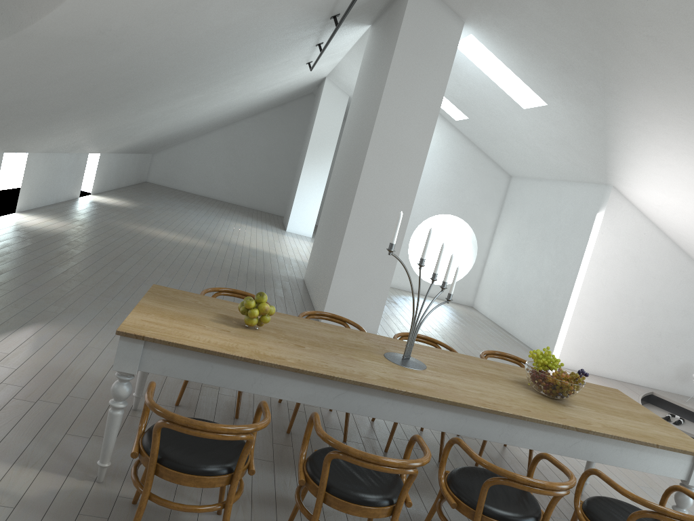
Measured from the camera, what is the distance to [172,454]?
2452 mm

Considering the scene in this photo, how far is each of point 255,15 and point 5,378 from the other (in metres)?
3.82

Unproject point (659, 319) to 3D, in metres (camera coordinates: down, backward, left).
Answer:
(1.09, -8.57, -4.46)

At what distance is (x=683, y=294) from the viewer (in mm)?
8565

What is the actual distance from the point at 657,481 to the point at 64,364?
4.78 m

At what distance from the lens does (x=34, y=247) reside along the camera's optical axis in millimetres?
7154

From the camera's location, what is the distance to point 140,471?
10.3ft

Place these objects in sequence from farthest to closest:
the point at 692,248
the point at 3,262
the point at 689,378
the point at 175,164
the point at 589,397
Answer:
the point at 175,164 > the point at 689,378 > the point at 692,248 > the point at 3,262 > the point at 589,397

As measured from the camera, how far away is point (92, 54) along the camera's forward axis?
486 centimetres

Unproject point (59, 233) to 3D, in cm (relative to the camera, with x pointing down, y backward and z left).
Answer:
(-12, -825, 395)

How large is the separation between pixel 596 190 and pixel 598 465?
15.0ft

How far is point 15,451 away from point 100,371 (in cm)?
122

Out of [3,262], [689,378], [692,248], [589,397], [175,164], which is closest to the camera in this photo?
[589,397]

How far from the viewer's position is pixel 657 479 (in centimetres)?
507

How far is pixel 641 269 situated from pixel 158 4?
7.18 metres

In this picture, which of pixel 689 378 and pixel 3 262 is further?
pixel 689 378

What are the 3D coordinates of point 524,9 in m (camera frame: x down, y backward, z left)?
(-2.22, -5.75, -1.70)

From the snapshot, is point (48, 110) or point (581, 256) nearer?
point (48, 110)

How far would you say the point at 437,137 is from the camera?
11.1 metres

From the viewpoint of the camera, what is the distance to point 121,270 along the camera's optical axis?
7184 mm

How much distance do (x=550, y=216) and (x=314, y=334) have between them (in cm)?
698

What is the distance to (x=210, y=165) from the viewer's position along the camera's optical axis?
63.5 ft

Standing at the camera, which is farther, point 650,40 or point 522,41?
point 522,41
